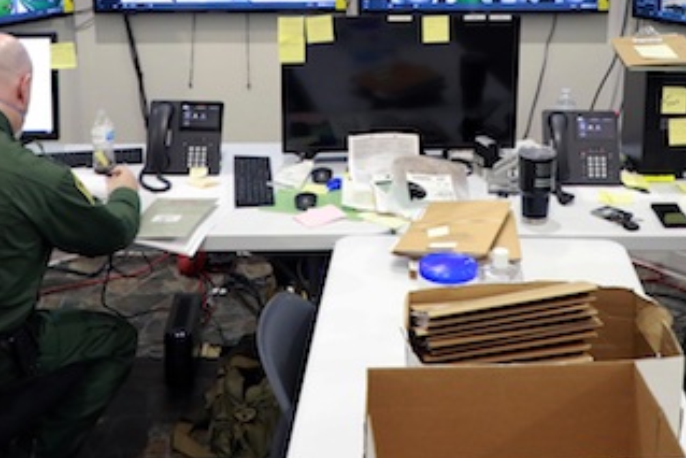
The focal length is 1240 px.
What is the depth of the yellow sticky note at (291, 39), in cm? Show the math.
Edges: (290, 15), (292, 64)
Actual span ≈ 15.0 cm
Apparent span = √((292 − 290)² + (64 − 15)²) = 49 px
Depth = focal length × actual span ÷ apparent span = 1240 × 15.0 ÷ 49 = 379.6 cm
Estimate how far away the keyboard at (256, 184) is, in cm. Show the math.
Edges: (253, 155), (253, 207)
Actual span ≈ 15.7 cm
Apparent span = 207 − 155 = 52 px
Depth = focal length × actual span ÷ apparent span = 1240 × 15.7 ÷ 52 = 374.4 cm
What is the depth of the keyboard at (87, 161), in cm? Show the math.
Edges: (43, 155), (143, 150)
Actual span ≈ 32.6 cm
Apparent span = √((143 − 43)² + (155 − 150)²) = 100 px
Depth = focal length × actual span ÷ apparent span = 1240 × 32.6 ÷ 100 = 404.2 cm
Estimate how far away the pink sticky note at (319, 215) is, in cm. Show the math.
Edges: (296, 222), (342, 210)
Actual span ≈ 13.6 cm
Apparent span = √((342 − 296)² + (222 − 210)²) = 48 px
Depth = focal length × actual span ÷ apparent span = 1240 × 13.6 ÷ 48 = 351.3 cm
